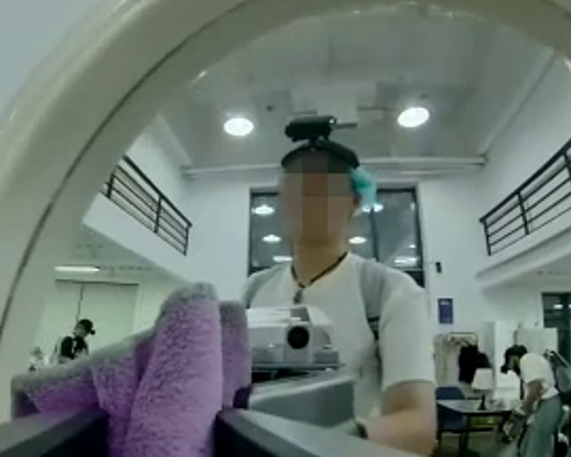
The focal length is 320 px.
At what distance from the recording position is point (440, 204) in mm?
6535

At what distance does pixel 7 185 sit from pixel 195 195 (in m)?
6.627

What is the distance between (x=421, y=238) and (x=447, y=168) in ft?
4.734

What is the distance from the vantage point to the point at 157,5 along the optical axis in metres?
0.146

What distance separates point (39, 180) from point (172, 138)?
5816mm

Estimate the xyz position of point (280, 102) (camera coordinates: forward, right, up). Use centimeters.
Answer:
(511.8, -1.5, 199.5)

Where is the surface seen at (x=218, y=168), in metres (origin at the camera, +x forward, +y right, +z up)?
(6.521, -1.321, 1.261)

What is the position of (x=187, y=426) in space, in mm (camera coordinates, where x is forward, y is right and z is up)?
(79, -25, -57)

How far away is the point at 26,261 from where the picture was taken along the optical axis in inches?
5.29

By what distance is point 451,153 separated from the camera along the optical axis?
6329 mm

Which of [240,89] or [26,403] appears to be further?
[240,89]

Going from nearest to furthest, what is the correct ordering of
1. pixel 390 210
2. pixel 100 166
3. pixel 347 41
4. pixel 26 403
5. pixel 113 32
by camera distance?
pixel 26 403
pixel 113 32
pixel 100 166
pixel 347 41
pixel 390 210

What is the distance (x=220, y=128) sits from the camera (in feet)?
18.013

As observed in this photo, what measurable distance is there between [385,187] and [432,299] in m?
2.312

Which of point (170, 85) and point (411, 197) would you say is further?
point (411, 197)

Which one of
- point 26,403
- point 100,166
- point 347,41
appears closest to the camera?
point 26,403

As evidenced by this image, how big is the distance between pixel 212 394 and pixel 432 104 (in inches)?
238.59

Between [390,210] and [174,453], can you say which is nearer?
[174,453]

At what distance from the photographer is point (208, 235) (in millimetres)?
6216

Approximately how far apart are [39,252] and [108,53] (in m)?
0.118

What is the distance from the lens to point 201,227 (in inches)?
246.93

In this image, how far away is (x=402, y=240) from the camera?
6.544 metres

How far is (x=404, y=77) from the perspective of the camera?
4770 millimetres
